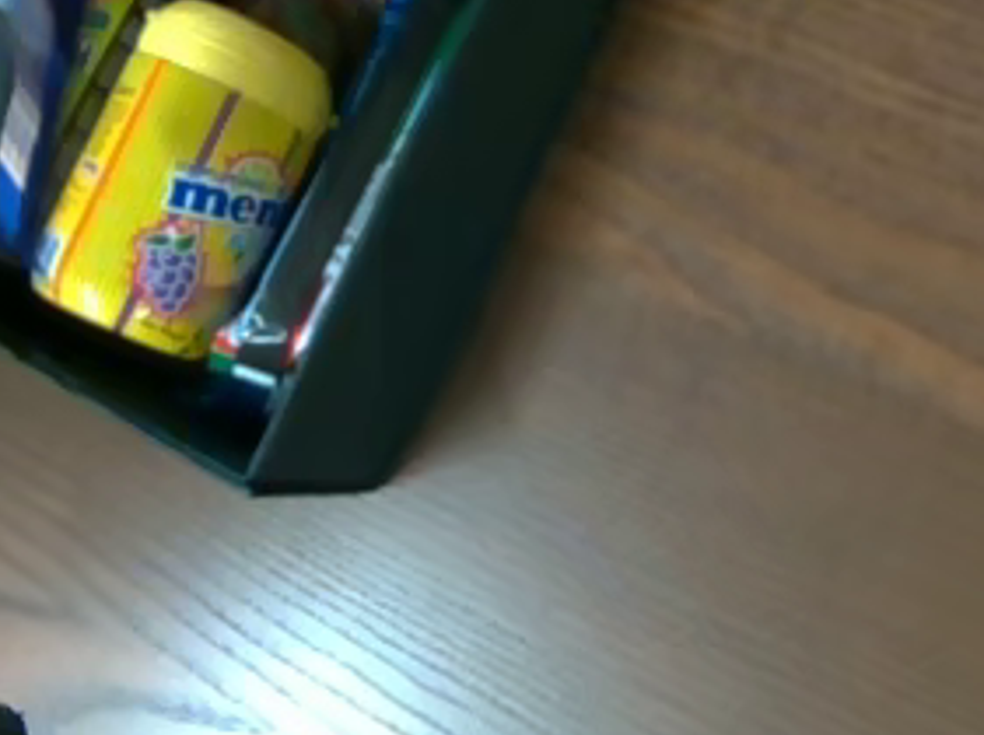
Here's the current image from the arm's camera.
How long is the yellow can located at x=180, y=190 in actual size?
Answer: Maybe 9.1 cm.
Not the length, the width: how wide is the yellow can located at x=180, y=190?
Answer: The yellow can located at x=180, y=190: about 5.5 cm.
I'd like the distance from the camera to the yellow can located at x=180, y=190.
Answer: That's 30.6 cm.
